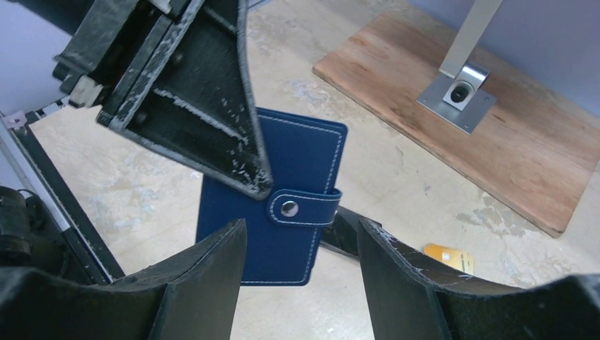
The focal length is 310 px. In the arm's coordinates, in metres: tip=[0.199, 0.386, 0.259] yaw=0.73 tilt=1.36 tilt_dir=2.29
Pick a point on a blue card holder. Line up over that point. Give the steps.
Blue card holder: pixel (288, 219)
Where the gripper would land: (299, 258)
Offset right in the picture ≈ -0.008 m
Offset up in the picture ≈ 0.017 m
Picture right, in the arm's axes = (cos(yaw), sin(yaw)) = (cos(0.73), sin(0.73)) = (0.745, 0.667)
Picture up, in the arm's axes = (-sin(yaw), cos(yaw)) = (-0.667, 0.745)
Move = offset right * picture right + offset up * picture up = -0.008 * (0.745, 0.667) + 0.017 * (-0.667, 0.745) = (-0.017, 0.007) m
New position = tip + move = (0.199, 0.386) + (-0.017, 0.007) = (0.182, 0.393) m
Distance to move = sqrt((-0.017)^2 + 0.007^2) = 0.018 m
Lined up to begin with (within 0.02 m)? 0.018 < 0.02, so yes
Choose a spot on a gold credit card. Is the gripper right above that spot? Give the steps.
Gold credit card: pixel (455, 258)
Where the gripper would land: (299, 258)
Offset right in the picture ≈ 0.196 m
Offset up in the picture ≈ 0.054 m
Picture right, in the arm's axes = (cos(yaw), sin(yaw)) = (cos(0.73), sin(0.73)) = (0.745, 0.667)
Picture up, in the arm's axes = (-sin(yaw), cos(yaw)) = (-0.667, 0.745)
Move = offset right * picture right + offset up * picture up = 0.196 * (0.745, 0.667) + 0.054 * (-0.667, 0.745) = (0.110, 0.171) m
New position = tip + move = (0.199, 0.386) + (0.110, 0.171) = (0.309, 0.557) m
Distance to move = sqrt(0.110^2 + 0.171^2) = 0.203 m
Lined up (within 0.02 m)? 0.203 >= 0.02, so no
